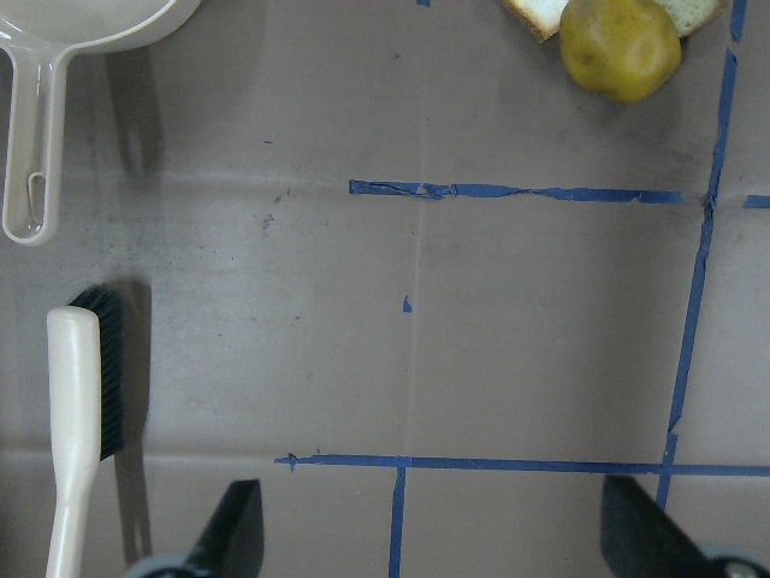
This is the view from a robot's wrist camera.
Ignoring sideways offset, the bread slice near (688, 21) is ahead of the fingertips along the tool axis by 264 millimeters.
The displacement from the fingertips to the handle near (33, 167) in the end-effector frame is 245 millimeters left, 119 millimeters up and 216 millimeters forward.
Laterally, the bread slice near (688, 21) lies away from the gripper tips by 207 millimeters right.
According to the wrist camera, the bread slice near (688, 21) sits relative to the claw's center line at 230 millimeters up.
